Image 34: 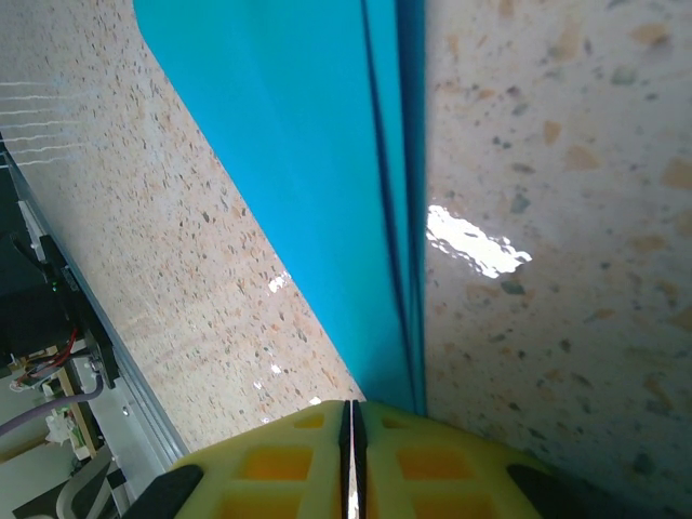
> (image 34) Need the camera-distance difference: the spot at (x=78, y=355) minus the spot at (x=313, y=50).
Around 15.4 in, I think.
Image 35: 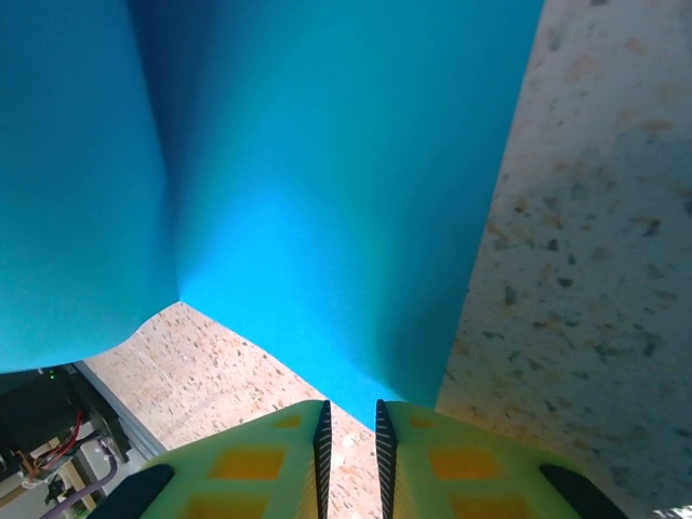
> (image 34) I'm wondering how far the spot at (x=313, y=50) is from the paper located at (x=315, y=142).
Around 0.6 in.
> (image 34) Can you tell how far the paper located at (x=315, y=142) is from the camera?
The paper located at (x=315, y=142) sits about 3.0 in away.
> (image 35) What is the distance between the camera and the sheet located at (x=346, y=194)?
The depth is 3.2 in.
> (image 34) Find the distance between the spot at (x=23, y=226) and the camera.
Depth: 25.6 in.
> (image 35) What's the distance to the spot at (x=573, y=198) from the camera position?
That's 2.2 in.
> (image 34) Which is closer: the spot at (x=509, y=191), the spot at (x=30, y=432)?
The spot at (x=509, y=191), it seems.
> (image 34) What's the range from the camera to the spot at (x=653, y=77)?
Estimated at 1.6 in.
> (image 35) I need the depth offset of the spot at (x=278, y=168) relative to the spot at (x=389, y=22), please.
It's 1.2 in deeper.
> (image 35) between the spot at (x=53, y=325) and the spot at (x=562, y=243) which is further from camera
Probably the spot at (x=53, y=325).
